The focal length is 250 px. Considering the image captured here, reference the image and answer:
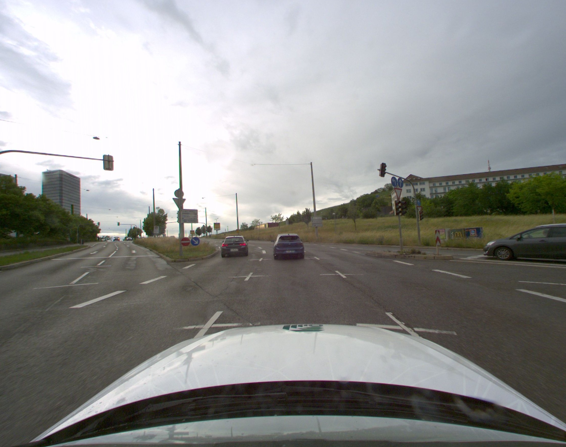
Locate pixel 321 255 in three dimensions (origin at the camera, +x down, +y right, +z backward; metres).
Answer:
(2.01, 2.44, -15.27)

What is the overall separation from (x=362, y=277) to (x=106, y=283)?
837 centimetres

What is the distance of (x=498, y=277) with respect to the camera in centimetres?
669

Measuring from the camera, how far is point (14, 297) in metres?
7.08

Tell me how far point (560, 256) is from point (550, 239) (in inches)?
29.9

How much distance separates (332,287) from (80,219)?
10010 cm

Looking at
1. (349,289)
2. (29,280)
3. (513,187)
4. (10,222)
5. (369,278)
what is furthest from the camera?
(513,187)

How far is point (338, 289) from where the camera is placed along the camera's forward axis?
20.9ft

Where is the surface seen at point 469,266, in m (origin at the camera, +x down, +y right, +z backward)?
(1.59, 7.06, -8.78)

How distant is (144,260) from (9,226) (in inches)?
1638

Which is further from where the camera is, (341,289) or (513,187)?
(513,187)

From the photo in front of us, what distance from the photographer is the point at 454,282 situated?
6.32m

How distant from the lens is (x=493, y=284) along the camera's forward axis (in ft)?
18.7

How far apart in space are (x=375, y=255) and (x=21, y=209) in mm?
55932

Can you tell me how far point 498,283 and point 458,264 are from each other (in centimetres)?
368

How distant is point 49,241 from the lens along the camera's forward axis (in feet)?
180

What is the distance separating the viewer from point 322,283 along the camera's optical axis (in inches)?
281

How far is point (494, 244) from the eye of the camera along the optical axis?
11.1 metres

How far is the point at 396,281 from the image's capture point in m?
6.74

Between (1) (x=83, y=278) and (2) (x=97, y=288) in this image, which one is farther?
(1) (x=83, y=278)

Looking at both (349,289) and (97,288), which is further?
(97,288)

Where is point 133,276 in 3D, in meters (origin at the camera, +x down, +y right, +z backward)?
(2.05, -5.74, -9.94)

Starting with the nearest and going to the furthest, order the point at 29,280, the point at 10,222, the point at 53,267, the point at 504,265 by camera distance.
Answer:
the point at 504,265
the point at 29,280
the point at 53,267
the point at 10,222
